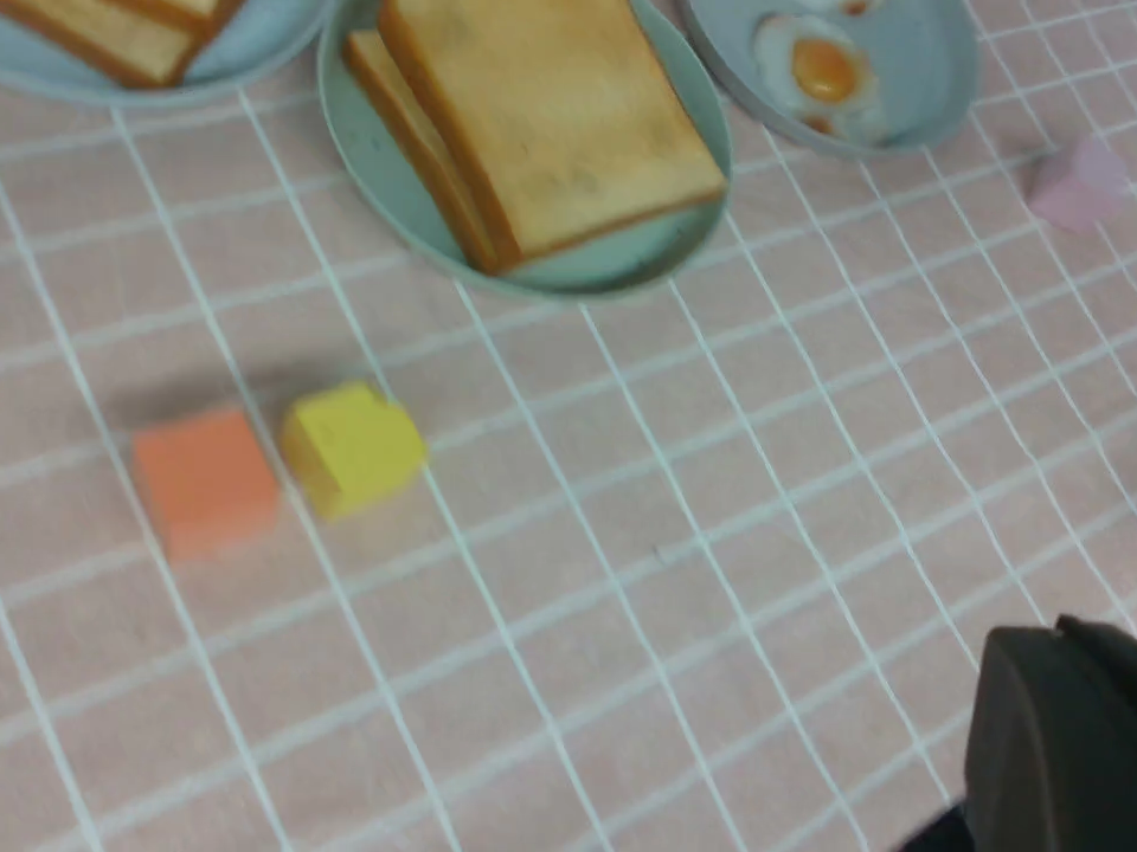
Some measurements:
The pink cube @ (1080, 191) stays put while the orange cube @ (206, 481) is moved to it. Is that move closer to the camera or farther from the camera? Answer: farther
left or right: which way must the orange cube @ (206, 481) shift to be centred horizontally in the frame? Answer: right
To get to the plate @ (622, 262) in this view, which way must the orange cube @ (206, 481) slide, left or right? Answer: right
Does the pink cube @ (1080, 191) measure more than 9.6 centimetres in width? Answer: no
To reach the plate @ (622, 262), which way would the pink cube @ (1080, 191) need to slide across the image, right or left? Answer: left
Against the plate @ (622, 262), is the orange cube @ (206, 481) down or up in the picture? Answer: down
